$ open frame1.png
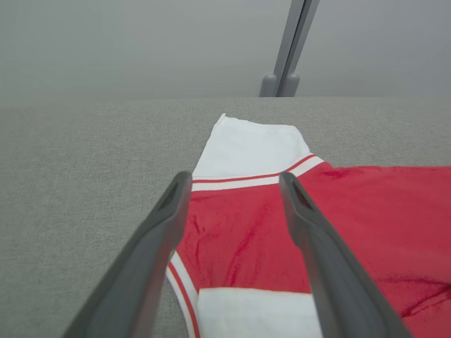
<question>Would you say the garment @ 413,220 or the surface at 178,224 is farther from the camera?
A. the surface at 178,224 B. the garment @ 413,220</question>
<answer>B</answer>
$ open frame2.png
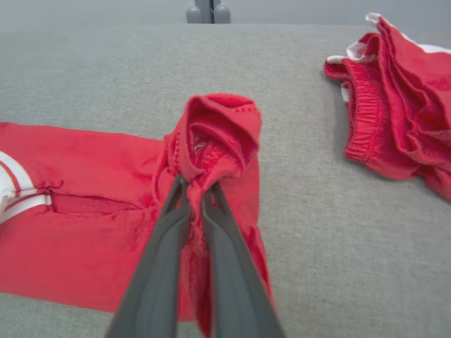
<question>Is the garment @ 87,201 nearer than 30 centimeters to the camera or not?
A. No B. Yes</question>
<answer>B</answer>
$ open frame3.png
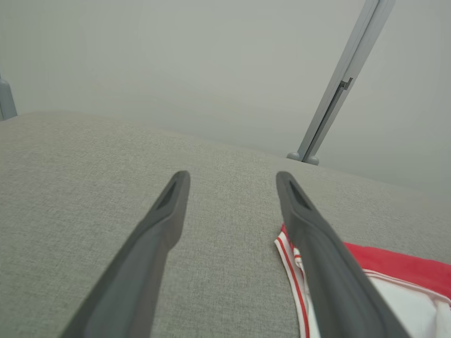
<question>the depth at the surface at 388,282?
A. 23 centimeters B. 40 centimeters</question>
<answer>A</answer>
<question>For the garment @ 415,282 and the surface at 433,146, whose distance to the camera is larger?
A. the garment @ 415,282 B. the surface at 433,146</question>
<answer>B</answer>
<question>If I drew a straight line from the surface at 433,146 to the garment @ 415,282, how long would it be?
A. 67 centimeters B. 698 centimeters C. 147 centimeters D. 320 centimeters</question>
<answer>A</answer>
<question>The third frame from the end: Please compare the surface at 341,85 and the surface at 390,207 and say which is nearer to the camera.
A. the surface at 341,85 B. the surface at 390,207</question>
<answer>B</answer>
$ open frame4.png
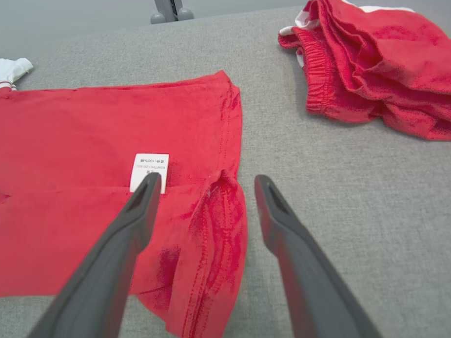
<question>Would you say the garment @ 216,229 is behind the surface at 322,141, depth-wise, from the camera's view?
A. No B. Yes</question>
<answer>A</answer>
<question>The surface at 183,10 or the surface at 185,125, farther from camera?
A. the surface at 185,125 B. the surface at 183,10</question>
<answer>B</answer>
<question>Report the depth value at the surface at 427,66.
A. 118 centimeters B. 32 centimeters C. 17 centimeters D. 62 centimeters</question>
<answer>C</answer>
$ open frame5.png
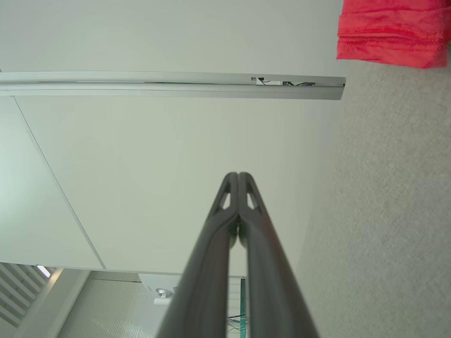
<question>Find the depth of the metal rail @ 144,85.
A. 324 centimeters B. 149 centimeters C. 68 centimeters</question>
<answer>C</answer>
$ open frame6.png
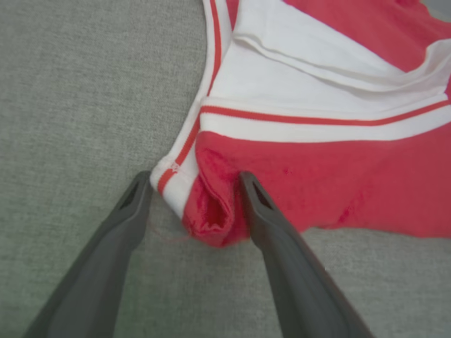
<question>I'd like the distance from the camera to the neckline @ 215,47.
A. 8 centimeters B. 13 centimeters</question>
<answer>B</answer>
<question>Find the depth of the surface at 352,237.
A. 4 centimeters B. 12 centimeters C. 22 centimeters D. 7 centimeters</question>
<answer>B</answer>
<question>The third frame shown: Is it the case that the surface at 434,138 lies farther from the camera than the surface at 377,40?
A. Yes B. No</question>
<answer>A</answer>
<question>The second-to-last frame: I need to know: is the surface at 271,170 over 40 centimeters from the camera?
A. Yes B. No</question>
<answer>A</answer>
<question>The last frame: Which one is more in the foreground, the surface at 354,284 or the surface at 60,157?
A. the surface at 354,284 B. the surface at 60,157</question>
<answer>B</answer>
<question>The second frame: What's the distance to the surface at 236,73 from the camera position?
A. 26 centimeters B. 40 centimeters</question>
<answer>A</answer>
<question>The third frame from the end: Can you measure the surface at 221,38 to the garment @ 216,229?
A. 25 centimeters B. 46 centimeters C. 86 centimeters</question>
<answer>A</answer>
